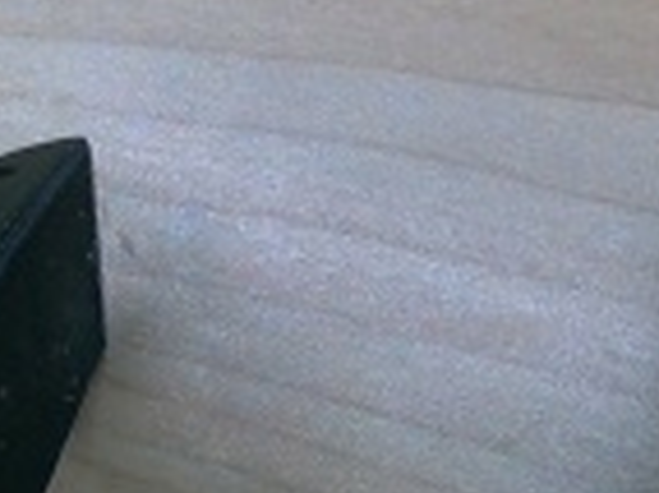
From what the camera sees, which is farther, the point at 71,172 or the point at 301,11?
the point at 301,11

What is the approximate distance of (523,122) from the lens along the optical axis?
0.115 metres

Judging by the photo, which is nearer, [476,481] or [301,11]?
[476,481]

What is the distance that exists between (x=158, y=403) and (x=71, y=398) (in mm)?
17

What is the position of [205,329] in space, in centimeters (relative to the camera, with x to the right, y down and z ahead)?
(-1.3, 0.9, 10.6)

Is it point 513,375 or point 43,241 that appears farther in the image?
point 513,375

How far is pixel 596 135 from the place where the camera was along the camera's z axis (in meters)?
0.114

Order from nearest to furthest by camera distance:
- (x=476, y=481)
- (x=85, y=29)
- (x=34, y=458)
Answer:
1. (x=34, y=458)
2. (x=476, y=481)
3. (x=85, y=29)

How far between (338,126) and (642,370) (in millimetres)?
43

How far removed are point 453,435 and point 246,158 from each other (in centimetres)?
3.8

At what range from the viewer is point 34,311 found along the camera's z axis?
7.8cm

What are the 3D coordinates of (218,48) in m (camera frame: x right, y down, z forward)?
(-0.013, -0.024, 0.120)

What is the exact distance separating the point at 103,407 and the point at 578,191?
0.183 ft

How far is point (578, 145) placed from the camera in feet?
0.373

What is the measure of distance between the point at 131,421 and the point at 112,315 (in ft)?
0.038

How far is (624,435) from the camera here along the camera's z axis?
0.100m

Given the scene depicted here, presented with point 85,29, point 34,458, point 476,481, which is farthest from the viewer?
point 85,29

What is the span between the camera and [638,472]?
0.099 metres

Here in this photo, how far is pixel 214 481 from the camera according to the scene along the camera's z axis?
0.327 feet

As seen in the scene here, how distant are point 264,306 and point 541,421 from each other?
1.20 inches

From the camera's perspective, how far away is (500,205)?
0.364ft

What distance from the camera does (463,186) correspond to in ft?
0.368

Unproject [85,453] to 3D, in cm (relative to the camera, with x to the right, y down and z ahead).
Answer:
(-2.4, 2.0, 10.1)
